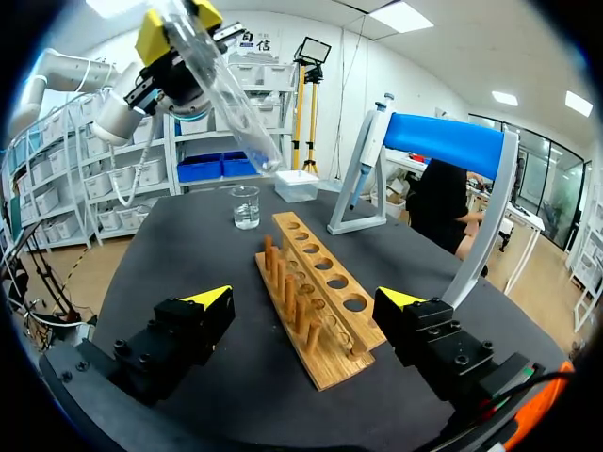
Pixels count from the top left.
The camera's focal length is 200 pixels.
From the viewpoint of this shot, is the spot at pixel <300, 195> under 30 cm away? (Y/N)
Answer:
N
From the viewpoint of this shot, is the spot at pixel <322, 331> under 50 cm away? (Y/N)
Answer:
Y
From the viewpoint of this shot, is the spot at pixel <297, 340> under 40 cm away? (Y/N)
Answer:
Y
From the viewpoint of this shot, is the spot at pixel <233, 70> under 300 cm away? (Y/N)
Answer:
Y
